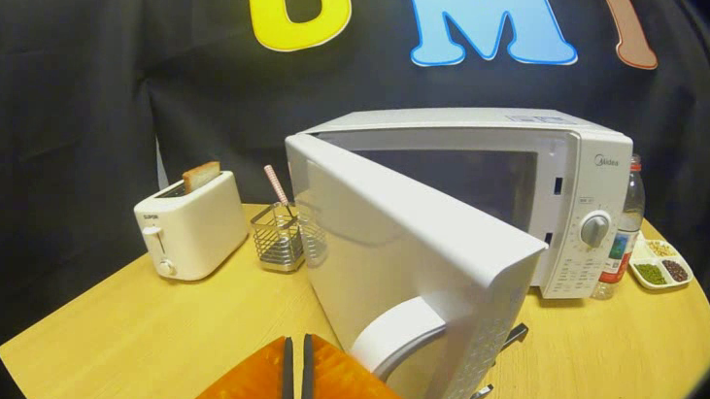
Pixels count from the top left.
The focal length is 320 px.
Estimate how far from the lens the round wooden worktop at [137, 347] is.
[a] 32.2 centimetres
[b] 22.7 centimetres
[a] 32.2 centimetres
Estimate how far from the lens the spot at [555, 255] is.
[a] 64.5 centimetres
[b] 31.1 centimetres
[b] 31.1 centimetres
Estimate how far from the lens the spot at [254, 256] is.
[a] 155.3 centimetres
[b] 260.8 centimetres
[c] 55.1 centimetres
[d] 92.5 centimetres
[c] 55.1 centimetres
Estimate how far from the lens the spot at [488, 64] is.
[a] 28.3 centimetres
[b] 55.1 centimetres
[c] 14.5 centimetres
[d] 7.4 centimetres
[b] 55.1 centimetres
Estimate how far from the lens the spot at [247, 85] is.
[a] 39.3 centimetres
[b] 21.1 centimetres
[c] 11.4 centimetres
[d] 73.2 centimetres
[d] 73.2 centimetres
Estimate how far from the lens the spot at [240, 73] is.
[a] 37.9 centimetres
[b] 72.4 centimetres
[b] 72.4 centimetres
